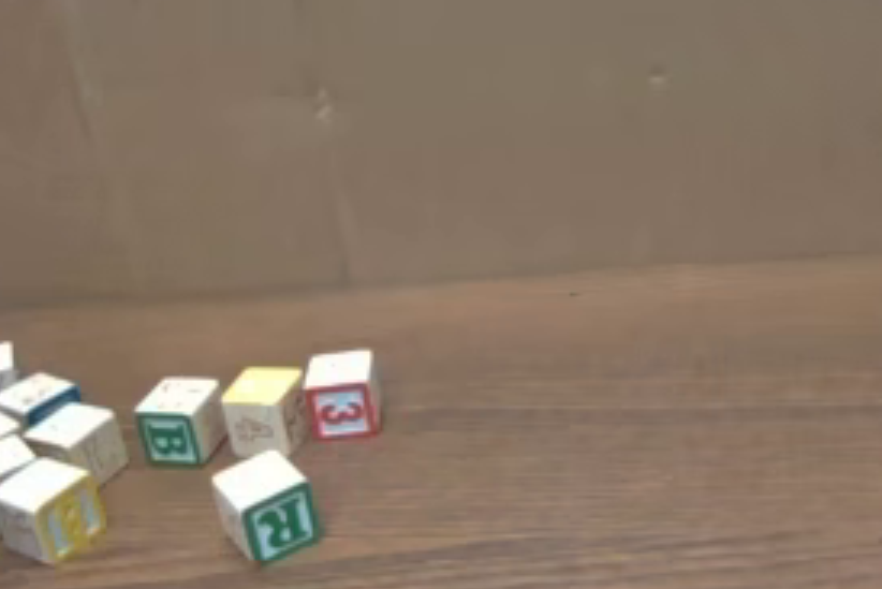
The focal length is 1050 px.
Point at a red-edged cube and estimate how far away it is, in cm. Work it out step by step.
Position in the image: (342, 384)
Edge pixels: (339, 352), (346, 435)
Span in the image = sqrt((346 - 339)**2 + (435 - 352)**2) = 83 px
Real span ~ 3.9 cm
Depth = focal length * real span / span in the image = 1050 * 3.9 / 83 = 49.3 cm
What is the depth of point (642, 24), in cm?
56.5
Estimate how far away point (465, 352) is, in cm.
55.4
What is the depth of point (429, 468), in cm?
46.0
